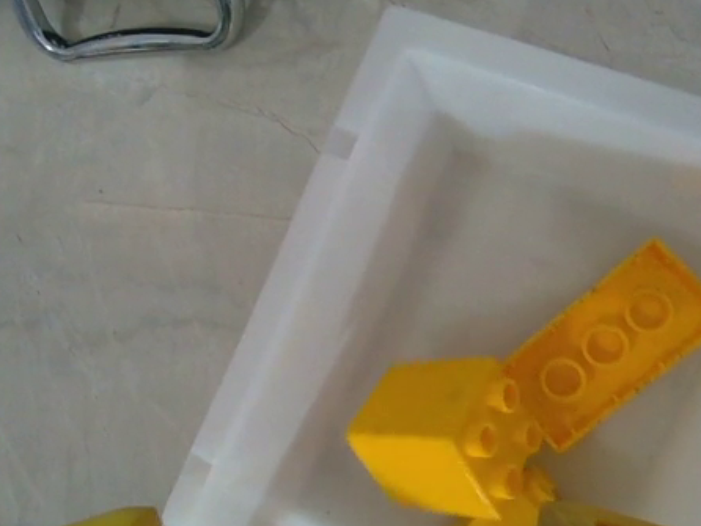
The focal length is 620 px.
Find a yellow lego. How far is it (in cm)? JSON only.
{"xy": [444, 437], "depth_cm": 15.7}
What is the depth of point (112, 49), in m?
0.258
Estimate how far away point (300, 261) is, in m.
0.150
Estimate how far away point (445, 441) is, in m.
0.156
